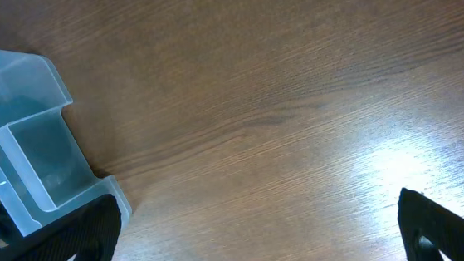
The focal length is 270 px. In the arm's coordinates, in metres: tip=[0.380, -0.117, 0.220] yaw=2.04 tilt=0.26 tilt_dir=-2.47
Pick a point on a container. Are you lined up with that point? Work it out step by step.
Container: at (44, 182)
Spot straight below the gripper: (259, 106)
Error right in the image ≈ -0.211 m
Error up in the image ≈ -0.067 m
Image right, in the arm's axes = (cos(yaw), sin(yaw)) = (cos(2.04), sin(2.04)) = (-0.452, 0.892)
Image up, in the arm's axes = (-sin(yaw), cos(yaw)) = (-0.892, -0.452)
Move = error right × image right + error up × image up = -0.211 × (-0.452, 0.892) + (-0.067) × (-0.892, -0.452) = (0.155, -0.158) m
Target = tip + move = (0.380, -0.117) + (0.155, -0.158) = (0.535, -0.275) m
Distance to move = √(0.155² + (-0.158)²) = 0.221 m
Lined up (within 0.02 m)? 0.221 ≥ 0.02, so no
